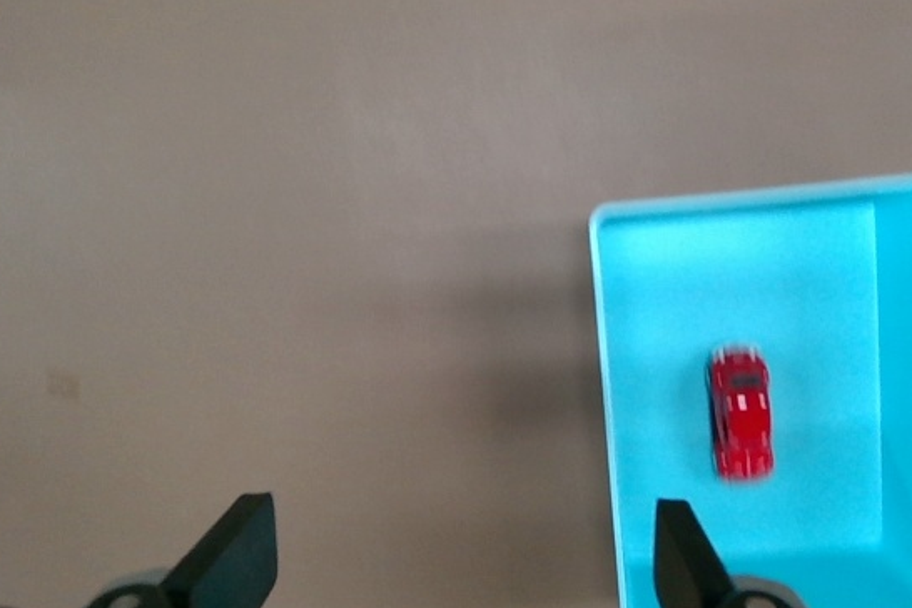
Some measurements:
Getting the TCP in line with the blue box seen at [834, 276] takes 0.271 m to the right and 0.022 m up.
Depth-wise, along the approach, the blue box lies in front of the fingers by 0.353 m.
Seen from the wrist camera, the toy seen at [737, 376] is offset from the fingertips by 0.186 m to the right.
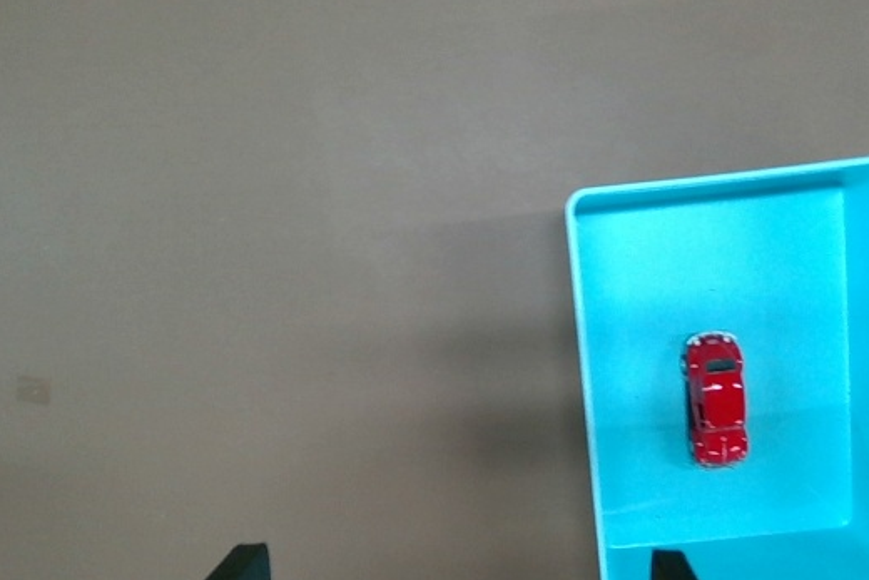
Depth-wise, along the approach, the toy seen at [717, 437] lies in front of the fingers by 0.345 m.
Seen from the wrist camera, the toy seen at [717, 437] is offset from the fingertips by 0.181 m to the right.
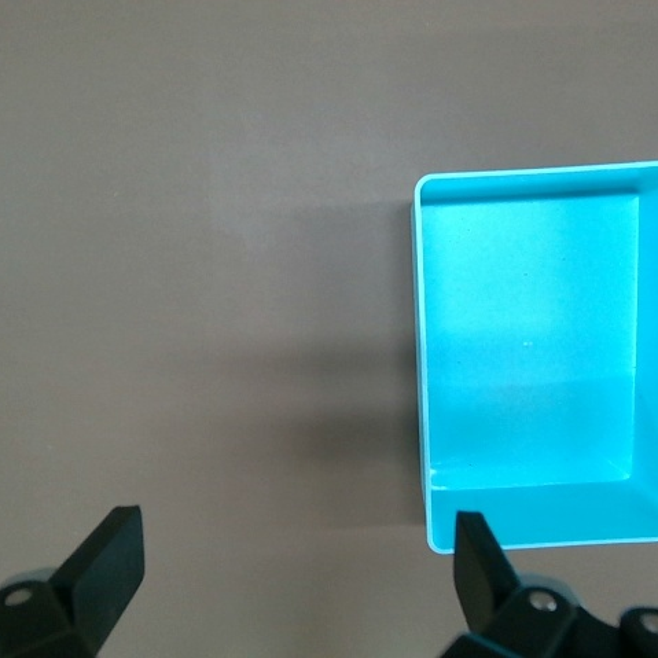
Depth-wise, along the approach, the blue box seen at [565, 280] lies in front of the fingers by 0.364 m.
Seen from the wrist camera, the blue box is offset from the fingertips by 0.236 m to the right.
